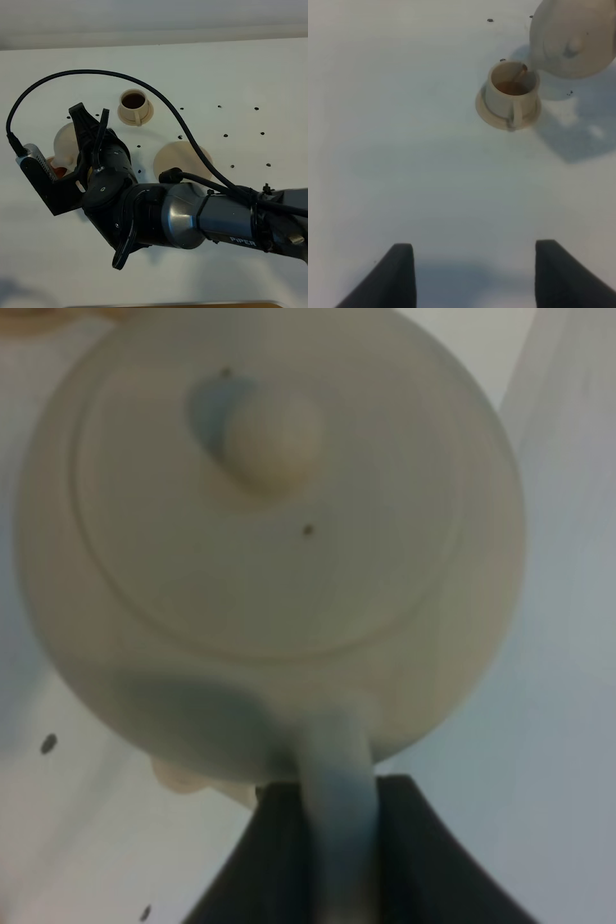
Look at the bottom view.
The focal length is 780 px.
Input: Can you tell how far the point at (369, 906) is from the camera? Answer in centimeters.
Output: About 10.1 cm
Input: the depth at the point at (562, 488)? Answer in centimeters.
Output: About 46.2 cm
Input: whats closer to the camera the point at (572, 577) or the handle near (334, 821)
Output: The handle near (334, 821)
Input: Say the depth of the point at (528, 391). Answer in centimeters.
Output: About 45.1 cm
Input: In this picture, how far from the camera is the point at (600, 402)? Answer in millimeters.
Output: About 451 mm
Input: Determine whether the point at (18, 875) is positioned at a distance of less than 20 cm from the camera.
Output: No
